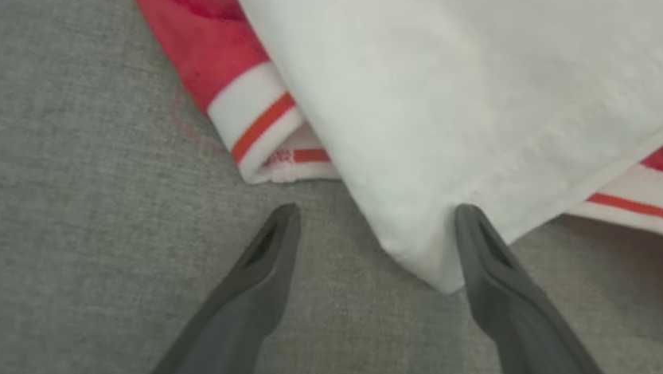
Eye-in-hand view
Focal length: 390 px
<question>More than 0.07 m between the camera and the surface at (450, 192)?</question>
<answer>yes</answer>
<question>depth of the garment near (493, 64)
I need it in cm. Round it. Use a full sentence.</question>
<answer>Measured from the camera, the garment near (493, 64) is 9 cm away.</answer>
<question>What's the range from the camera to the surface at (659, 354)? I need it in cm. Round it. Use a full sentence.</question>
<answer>In camera coordinates, the surface at (659, 354) has a depth of 11 cm.</answer>
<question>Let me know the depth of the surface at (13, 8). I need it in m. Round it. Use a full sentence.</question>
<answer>Looking through the camera, the surface at (13, 8) is about 0.11 m away.</answer>
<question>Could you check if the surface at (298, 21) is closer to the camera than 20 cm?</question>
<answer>yes</answer>
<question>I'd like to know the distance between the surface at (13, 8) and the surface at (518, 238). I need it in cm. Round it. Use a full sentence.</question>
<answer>A string stretched from the surface at (13, 8) to the surface at (518, 238) would measure 15 cm.</answer>
